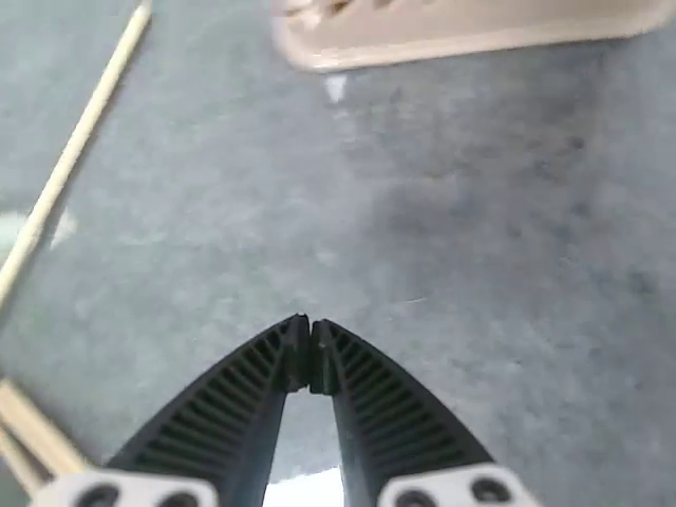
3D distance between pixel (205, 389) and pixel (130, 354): 118 millimeters
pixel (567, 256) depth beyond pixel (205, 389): 69 millimeters
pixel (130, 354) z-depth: 201 millimeters
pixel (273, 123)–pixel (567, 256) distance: 122 millimeters
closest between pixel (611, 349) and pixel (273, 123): pixel (611, 349)
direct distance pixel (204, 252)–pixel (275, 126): 59 millimeters
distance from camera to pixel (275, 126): 194 millimeters
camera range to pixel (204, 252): 197 millimeters
